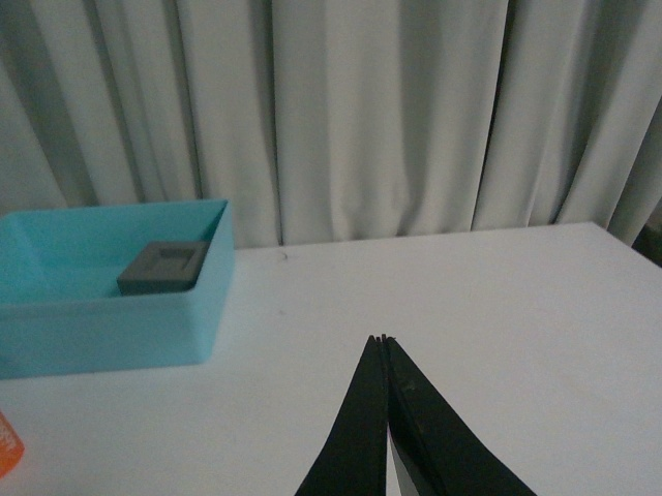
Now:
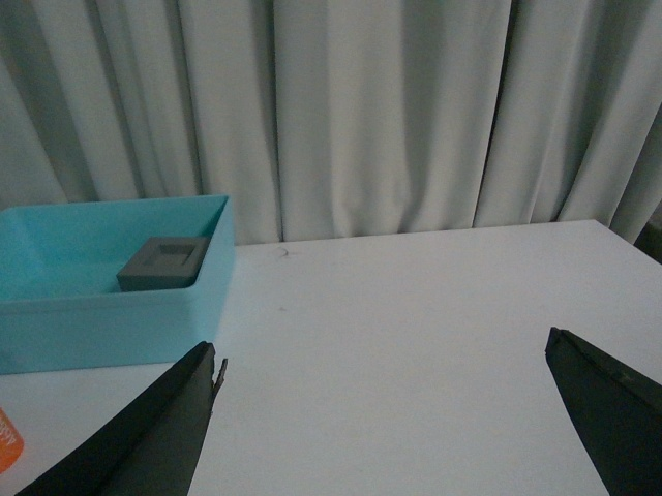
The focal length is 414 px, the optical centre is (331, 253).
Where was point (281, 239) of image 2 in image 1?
[281, 242]
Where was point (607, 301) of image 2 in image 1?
[606, 302]
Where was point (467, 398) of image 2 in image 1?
[466, 400]
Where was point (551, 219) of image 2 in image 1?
[550, 221]
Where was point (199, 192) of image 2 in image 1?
[198, 195]
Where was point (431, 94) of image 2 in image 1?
[429, 97]
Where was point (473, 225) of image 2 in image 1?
[471, 228]
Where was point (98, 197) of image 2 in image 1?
[98, 202]
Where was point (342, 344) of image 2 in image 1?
[342, 347]
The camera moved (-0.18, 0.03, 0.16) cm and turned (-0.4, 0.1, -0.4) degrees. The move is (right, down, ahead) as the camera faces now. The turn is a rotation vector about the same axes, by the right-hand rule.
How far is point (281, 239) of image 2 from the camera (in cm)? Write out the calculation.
Match in image 1: (281, 242)
Lens distortion: small
Without the rotation = (281, 242) rotated by (0.4, -0.1, 0.4) degrees = (280, 239)
Shift in x = 280 - 281 = -1 px, too small to triangulate
Estimated depth ~ 69.8 cm
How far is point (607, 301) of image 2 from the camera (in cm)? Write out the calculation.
Match in image 1: (606, 302)
Lens distortion: small
Without the rotation = (606, 302) rotated by (0.4, -0.1, 0.4) degrees = (604, 301)
Shift in x = 604 - 607 = -3 px, too small to triangulate
Estimated depth ~ 54.2 cm
